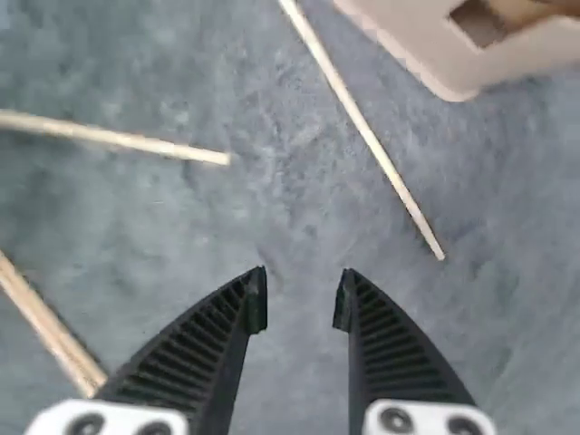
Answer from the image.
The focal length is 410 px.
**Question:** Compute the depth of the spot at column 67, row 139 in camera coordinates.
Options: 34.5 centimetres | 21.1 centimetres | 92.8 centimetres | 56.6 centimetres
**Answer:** 21.1 centimetres

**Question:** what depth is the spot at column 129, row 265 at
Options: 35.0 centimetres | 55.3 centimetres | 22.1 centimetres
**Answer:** 22.1 centimetres

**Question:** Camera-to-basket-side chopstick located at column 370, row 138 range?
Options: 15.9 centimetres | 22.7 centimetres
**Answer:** 22.7 centimetres

